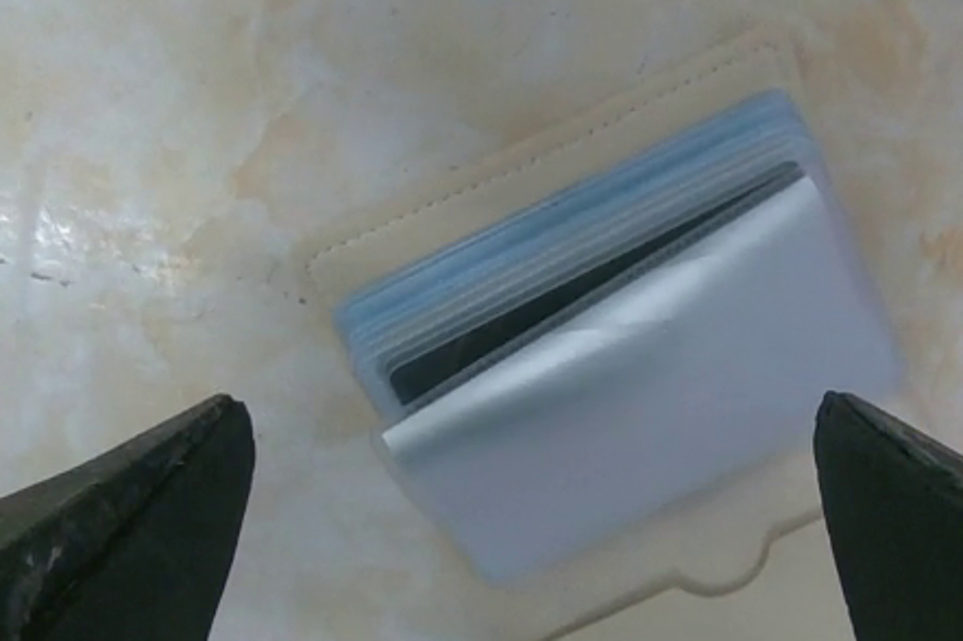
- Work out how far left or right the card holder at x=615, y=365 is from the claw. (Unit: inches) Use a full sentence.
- The sideways correction needed to align the end effector with the card holder at x=615, y=365 is 0.6 inches to the right.
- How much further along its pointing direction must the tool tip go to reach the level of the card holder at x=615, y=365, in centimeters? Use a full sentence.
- The gripper's remaining advance to be level with the card holder at x=615, y=365 is 2.0 centimeters.
